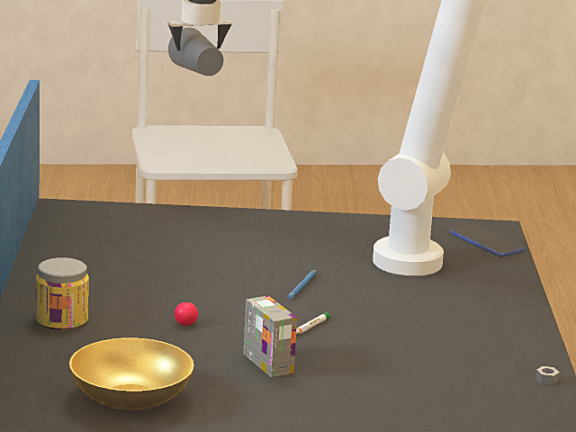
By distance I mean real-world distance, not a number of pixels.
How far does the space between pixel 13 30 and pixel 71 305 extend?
3.271m

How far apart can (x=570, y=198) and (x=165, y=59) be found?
150.2 centimetres

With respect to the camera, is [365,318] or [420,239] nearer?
[365,318]

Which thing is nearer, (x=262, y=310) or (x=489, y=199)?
(x=262, y=310)

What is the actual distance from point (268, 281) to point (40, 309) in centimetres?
45.6

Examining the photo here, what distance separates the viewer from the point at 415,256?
127.88 inches

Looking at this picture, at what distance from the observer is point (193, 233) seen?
133.62 inches

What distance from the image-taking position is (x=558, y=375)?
284.8cm

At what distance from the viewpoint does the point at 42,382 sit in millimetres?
2750

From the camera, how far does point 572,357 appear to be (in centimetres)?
491.4

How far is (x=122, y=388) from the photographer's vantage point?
8.983 ft

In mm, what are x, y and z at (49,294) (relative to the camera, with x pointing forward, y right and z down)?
(2915, -394, 131)

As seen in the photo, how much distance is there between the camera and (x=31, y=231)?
3.358m

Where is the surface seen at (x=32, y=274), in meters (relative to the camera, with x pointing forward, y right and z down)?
(3.158, -0.458, 0.106)

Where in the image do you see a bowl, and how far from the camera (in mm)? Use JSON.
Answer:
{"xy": [131, 372], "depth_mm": 2773}

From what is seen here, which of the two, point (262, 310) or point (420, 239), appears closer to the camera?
point (262, 310)

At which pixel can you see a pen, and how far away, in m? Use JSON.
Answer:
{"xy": [301, 284], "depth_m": 3.156}

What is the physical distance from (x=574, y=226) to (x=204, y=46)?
2.833 metres

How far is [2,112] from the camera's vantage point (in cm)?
614.0
